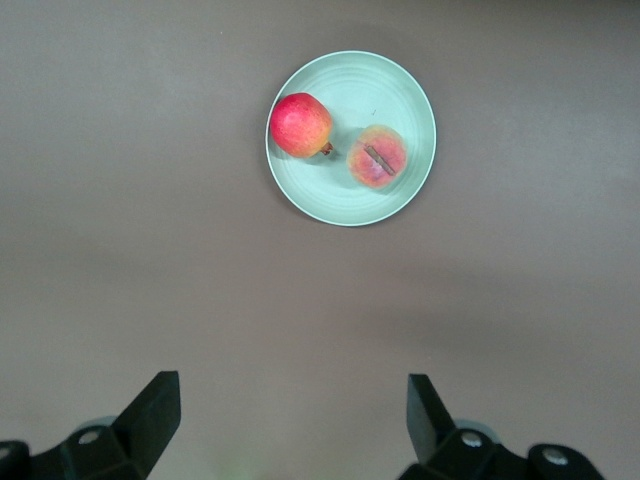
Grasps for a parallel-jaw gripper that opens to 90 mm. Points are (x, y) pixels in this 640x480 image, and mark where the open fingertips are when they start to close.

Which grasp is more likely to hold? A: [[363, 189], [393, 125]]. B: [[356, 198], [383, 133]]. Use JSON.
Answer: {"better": "A", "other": "finger_hits_object"}

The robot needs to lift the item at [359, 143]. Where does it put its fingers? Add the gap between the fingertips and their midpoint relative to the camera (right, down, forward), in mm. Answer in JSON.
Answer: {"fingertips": [[374, 191], [379, 120]], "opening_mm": 90, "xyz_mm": [71, -110, 501]}

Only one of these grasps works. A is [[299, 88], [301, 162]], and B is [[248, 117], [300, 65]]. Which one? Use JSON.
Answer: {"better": "A", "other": "misses"}

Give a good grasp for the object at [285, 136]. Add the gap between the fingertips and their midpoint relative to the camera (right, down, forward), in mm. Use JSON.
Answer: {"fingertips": [[273, 149], [329, 103]], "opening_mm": 90, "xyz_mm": [-27, -145, 487]}

